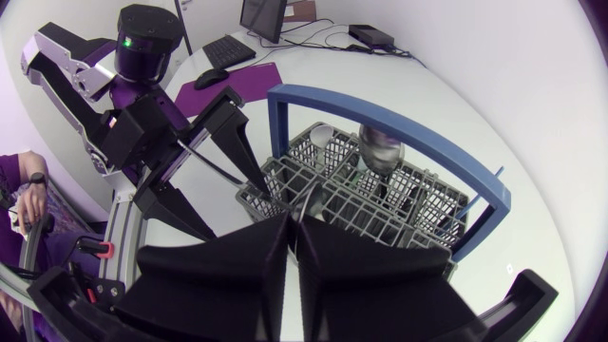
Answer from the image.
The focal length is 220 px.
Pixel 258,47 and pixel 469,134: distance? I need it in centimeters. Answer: ~88.7 centimeters
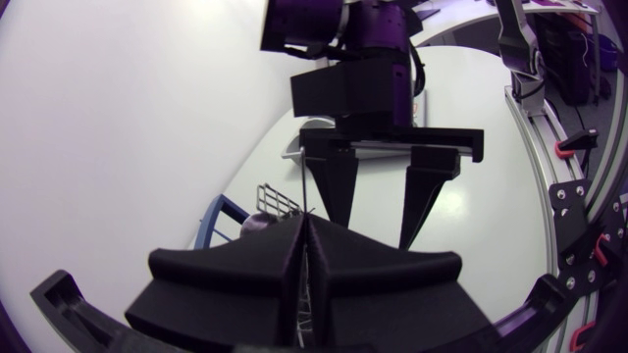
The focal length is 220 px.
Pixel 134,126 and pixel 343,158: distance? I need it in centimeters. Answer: ~69.3 centimeters
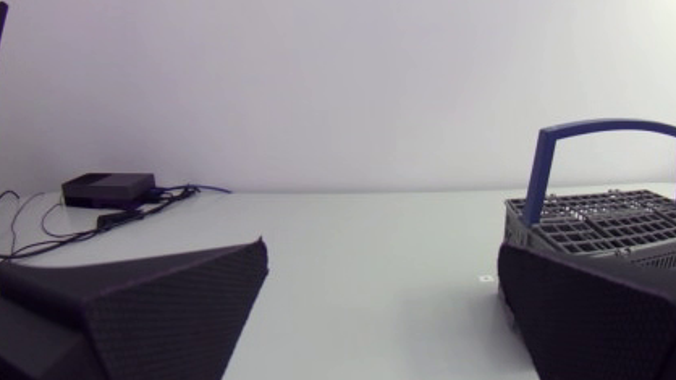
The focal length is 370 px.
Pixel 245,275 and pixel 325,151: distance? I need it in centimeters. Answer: ~72.3 centimeters
